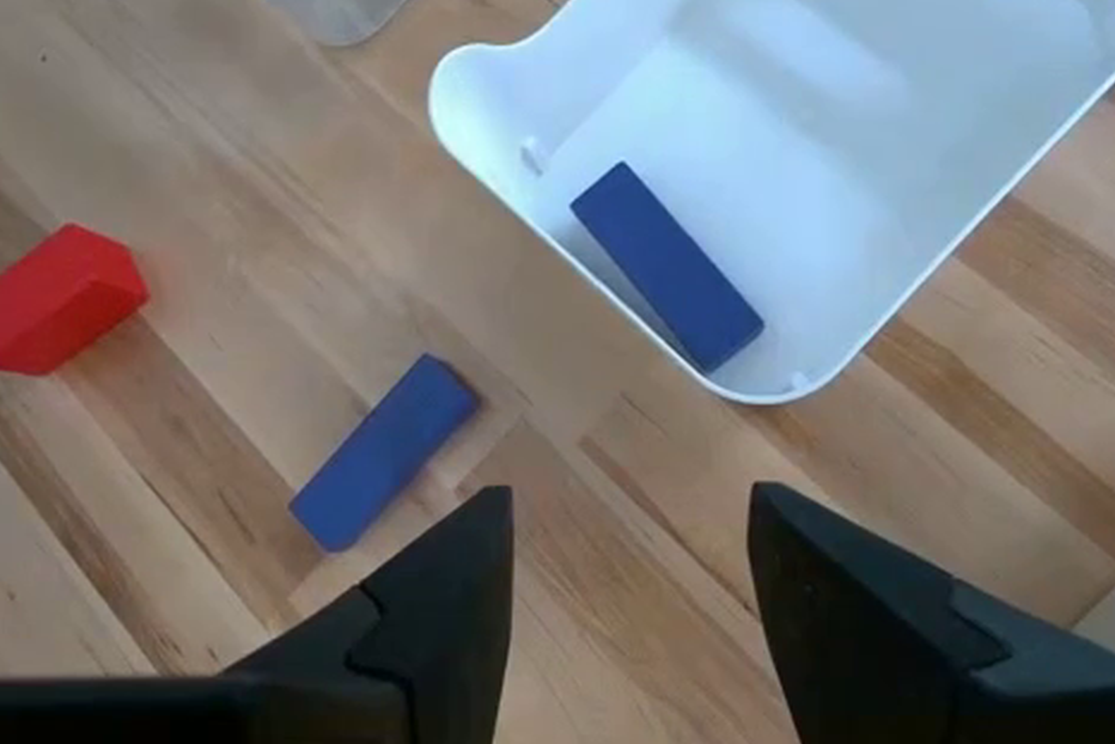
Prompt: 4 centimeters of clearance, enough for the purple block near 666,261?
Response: yes

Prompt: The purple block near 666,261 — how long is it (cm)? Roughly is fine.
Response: roughly 8 centimeters

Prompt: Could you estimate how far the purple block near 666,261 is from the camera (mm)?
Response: roughly 260 millimeters

